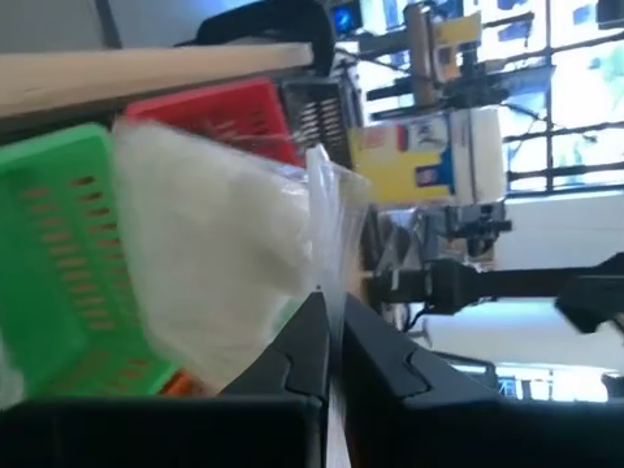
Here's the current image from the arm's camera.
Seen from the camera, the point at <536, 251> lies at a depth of 437.3 cm.
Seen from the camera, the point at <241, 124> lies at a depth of 31.4 cm.
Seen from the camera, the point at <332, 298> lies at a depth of 9.9 cm.
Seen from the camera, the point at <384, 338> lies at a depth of 7.8 cm.
